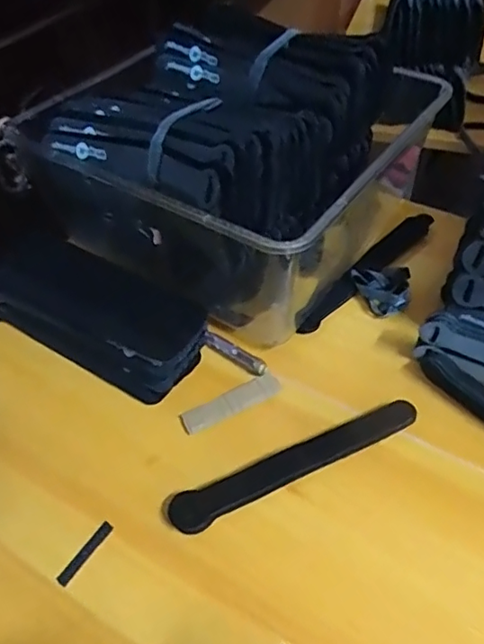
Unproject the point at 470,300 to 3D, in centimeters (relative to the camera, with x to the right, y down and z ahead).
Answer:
(18.6, -1.7, 45.0)

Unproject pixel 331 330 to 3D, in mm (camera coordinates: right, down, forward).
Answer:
(84, 8, 519)

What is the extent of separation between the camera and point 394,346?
1.663ft

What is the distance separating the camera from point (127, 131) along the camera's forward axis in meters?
0.475

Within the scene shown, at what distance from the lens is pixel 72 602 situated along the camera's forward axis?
364 mm

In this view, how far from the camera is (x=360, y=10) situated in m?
1.245

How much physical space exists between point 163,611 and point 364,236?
0.432 meters

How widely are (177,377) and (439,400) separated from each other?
0.223 m

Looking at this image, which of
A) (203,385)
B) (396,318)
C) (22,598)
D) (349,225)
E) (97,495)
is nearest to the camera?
(22,598)

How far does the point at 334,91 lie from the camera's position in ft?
1.681

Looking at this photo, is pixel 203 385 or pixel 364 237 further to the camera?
pixel 364 237

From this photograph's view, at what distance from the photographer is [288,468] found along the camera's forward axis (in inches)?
16.33

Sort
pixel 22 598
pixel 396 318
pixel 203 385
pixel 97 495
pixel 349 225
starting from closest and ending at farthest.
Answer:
pixel 22 598 < pixel 97 495 < pixel 203 385 < pixel 396 318 < pixel 349 225

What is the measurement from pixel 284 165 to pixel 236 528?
0.282 meters

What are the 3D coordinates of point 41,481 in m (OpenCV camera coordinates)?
(-0.152, 0.121, 0.425)

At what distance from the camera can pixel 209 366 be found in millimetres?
488

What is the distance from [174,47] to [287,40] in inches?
4.44

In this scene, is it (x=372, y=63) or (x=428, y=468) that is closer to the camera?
(x=428, y=468)

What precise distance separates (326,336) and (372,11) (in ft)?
3.346

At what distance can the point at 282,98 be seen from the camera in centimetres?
48.7

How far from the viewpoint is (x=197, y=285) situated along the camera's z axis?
47.7 cm

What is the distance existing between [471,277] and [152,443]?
0.287 meters

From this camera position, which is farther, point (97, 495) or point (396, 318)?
point (396, 318)
